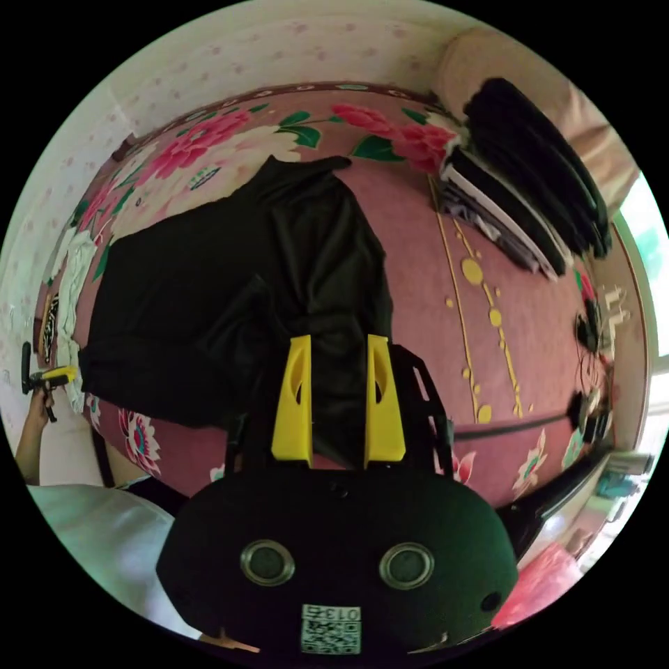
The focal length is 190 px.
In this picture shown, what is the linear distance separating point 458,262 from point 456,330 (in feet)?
0.395

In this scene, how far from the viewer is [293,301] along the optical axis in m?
0.247

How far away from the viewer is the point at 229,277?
0.253m

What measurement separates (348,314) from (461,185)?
0.304 meters

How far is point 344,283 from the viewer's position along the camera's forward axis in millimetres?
251

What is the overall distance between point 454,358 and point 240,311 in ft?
0.985

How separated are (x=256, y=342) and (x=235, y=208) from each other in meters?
0.252

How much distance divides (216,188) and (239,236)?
202mm

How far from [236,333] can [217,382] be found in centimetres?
7.0

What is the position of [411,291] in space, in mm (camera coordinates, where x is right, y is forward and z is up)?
(106, 258, 67)

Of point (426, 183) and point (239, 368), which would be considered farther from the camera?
point (426, 183)

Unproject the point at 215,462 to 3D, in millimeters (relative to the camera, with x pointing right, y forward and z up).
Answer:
(-174, 215, -177)

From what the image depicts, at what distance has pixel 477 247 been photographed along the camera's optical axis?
277 millimetres

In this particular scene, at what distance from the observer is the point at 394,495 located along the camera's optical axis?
0.042m

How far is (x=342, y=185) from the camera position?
287mm

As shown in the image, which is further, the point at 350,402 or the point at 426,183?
the point at 426,183

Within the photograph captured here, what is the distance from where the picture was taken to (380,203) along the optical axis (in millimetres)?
291

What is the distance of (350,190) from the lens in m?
0.286

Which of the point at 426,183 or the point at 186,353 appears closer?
the point at 186,353

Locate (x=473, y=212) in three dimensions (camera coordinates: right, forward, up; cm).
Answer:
(25.6, 26.4, 23.5)

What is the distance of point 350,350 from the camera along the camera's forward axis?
0.236 m
